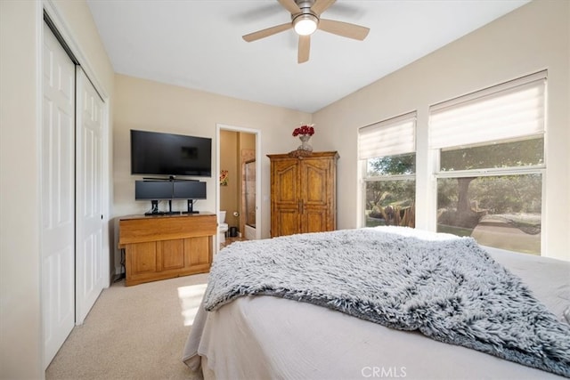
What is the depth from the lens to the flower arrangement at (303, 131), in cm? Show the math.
Edges: (292, 131), (314, 131)
Actual size across the view ≈ 36.8 cm
Apparent size = 314 - 292 = 22 px
Focal length ≈ 230 px
Depth = focal length · actual size / apparent size = 230 · 36.8 / 22 = 384.7 cm
